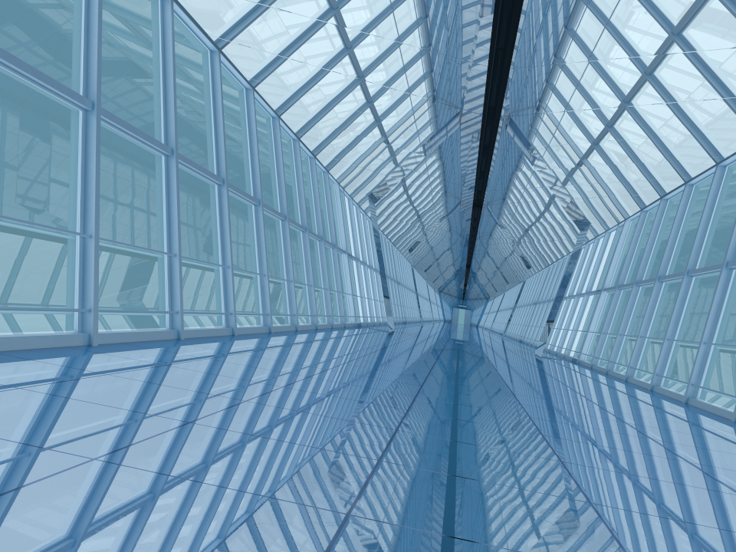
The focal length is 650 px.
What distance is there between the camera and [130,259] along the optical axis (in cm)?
3285

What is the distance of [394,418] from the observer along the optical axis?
16.6 feet

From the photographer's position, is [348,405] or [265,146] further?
[265,146]

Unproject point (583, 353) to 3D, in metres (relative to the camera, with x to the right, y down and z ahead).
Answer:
(6.51, 2.17, 21.21)

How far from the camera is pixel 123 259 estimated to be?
109 feet

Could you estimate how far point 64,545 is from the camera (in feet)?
6.60

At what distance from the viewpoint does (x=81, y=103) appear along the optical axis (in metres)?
6.30

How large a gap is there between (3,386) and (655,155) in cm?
1151

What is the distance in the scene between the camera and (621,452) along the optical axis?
519 cm

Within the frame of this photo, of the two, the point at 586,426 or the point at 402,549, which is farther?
the point at 586,426

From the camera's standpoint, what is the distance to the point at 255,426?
397cm

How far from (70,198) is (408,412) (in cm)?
3615

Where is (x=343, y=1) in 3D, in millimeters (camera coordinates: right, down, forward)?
(-281, -3001, 6791)

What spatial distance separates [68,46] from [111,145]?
9.85 m

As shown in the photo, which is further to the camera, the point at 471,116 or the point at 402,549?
the point at 471,116

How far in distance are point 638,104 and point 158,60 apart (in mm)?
34911

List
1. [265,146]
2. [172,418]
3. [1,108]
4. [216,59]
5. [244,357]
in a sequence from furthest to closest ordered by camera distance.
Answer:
[1,108], [265,146], [216,59], [244,357], [172,418]

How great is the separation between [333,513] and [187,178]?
103 ft

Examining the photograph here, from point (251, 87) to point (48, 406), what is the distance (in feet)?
32.5

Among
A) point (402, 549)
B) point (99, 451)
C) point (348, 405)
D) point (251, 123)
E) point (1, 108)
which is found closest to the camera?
point (402, 549)

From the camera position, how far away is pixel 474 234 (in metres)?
24.7

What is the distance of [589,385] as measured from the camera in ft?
39.3

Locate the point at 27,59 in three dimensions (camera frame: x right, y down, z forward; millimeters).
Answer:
(-22820, -13949, 41094)
